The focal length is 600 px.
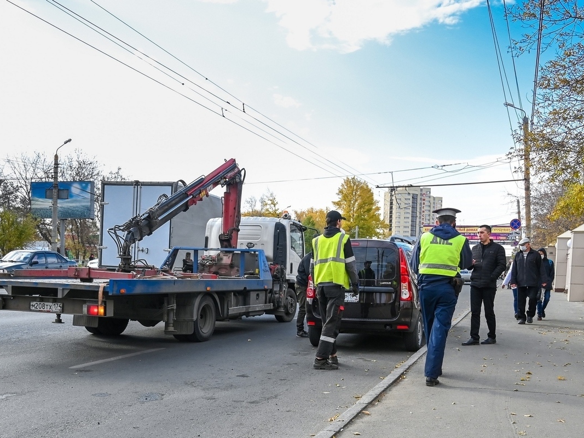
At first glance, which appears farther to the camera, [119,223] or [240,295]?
[119,223]

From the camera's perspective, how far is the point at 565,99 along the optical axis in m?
10.7

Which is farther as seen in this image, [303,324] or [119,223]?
[119,223]

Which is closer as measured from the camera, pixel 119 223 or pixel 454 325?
pixel 454 325

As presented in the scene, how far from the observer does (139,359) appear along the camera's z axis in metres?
8.07

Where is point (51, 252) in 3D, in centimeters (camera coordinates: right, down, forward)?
(-1049, 147, 2586)

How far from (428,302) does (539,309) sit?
9.22 meters

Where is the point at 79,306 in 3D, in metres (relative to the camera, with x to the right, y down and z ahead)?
(-2.79, 1.15, 7.80)

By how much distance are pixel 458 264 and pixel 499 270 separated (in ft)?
11.4

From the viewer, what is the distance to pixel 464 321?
13.9 m

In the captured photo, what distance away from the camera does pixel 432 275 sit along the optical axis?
22.2ft

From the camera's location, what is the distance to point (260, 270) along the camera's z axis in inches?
459

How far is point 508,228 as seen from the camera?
72.1 meters

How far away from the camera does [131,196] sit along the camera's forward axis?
16330mm

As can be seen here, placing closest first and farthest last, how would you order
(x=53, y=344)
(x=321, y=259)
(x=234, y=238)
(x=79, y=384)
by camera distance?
(x=79, y=384) < (x=321, y=259) < (x=53, y=344) < (x=234, y=238)

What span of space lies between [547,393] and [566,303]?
1653 cm

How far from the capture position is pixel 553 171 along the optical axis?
11406mm

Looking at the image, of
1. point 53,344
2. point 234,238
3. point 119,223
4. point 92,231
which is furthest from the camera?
point 92,231

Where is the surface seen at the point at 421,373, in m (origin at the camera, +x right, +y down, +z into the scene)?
(1.51, 1.80, 7.00)

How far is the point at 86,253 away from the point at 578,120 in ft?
177

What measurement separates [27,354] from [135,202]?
841 centimetres

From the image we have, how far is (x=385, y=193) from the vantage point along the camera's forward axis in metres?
74.0

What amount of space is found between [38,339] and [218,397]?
4964mm
